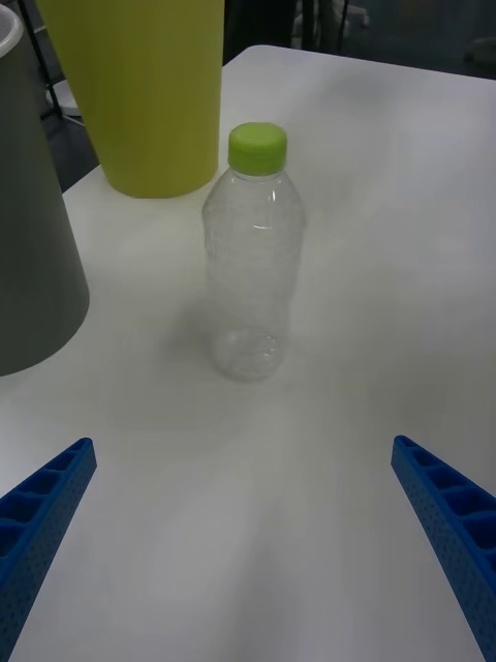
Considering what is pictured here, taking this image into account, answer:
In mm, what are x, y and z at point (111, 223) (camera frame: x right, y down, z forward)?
(-164, -133, 492)

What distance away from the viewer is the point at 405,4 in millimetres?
3626

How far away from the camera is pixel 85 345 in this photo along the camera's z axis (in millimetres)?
379

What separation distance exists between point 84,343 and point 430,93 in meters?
0.75

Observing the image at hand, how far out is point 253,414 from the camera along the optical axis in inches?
13.22

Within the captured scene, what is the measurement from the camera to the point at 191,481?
302 millimetres

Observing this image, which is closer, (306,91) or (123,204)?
(123,204)

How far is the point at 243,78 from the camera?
2.555 ft

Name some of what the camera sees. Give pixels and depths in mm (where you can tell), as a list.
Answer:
- green bin (145, 92): 415 mm
- gray bin (26, 229): 283 mm
- small clear plastic bottle (253, 278)

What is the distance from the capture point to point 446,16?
340.0 cm

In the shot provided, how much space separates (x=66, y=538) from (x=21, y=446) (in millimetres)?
86

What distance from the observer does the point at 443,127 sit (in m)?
0.65

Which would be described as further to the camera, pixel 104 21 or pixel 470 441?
pixel 104 21

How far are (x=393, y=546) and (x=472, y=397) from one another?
0.15 meters

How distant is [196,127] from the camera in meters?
0.47

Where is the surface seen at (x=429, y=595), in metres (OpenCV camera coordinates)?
(0.117, 0.168, 0.257)

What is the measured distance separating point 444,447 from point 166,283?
30.1cm

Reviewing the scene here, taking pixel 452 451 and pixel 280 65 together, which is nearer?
pixel 452 451
